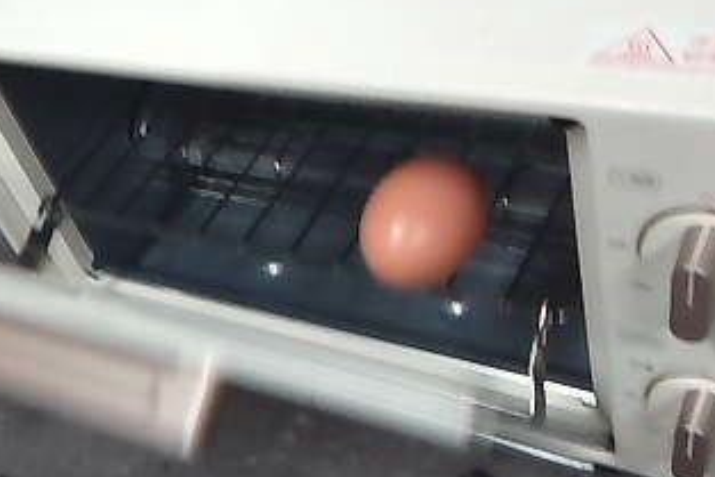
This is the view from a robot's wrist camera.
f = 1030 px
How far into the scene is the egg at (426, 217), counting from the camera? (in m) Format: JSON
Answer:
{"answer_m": 0.364}
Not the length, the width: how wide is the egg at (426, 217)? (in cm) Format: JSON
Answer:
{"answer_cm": 5.0}
